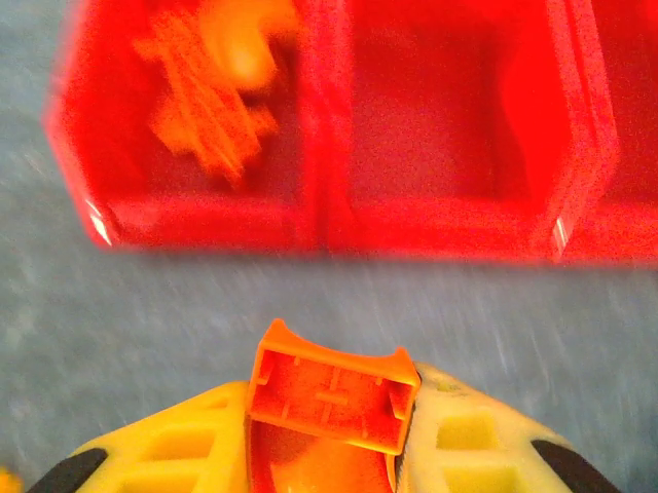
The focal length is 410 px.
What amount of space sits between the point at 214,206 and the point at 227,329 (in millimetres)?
72

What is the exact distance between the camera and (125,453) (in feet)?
0.20

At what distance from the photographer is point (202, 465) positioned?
0.06 meters

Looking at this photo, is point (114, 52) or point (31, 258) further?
point (31, 258)

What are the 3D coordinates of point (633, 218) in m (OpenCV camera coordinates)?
(0.159, -0.015, 0.205)

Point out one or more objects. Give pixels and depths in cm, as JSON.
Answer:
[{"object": "orange arched brick", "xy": [331, 385], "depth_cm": 7.7}]

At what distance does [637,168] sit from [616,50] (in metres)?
0.09

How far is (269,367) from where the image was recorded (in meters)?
0.08

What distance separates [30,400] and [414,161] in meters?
0.26

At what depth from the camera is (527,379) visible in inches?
8.93

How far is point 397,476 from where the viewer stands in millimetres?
71

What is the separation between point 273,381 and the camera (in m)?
0.08

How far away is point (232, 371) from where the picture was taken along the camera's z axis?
8.80 inches

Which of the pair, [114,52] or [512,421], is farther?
[114,52]

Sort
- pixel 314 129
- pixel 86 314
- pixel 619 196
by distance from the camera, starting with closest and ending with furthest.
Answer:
1. pixel 314 129
2. pixel 86 314
3. pixel 619 196

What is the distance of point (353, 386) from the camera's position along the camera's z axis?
0.257ft

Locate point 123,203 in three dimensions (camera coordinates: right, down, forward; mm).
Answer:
(-100, -22, 202)

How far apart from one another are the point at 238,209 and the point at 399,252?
86 mm
